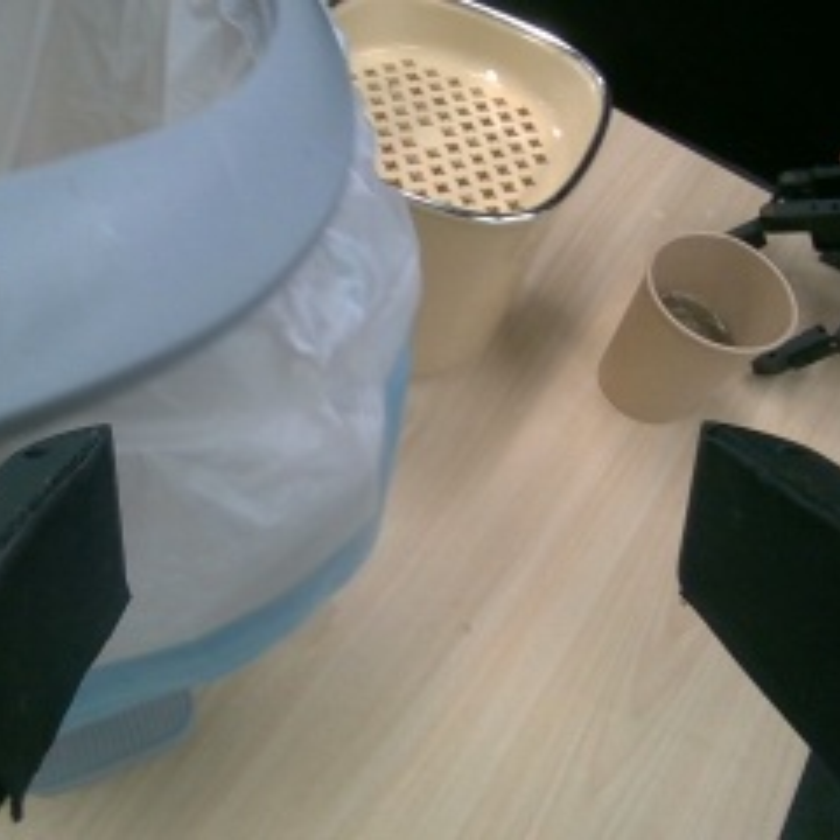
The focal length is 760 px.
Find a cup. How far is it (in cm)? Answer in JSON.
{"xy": [712, 306], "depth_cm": 39.9}
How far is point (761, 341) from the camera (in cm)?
37.6
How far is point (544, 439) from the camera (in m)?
0.397
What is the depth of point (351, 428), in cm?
14.1
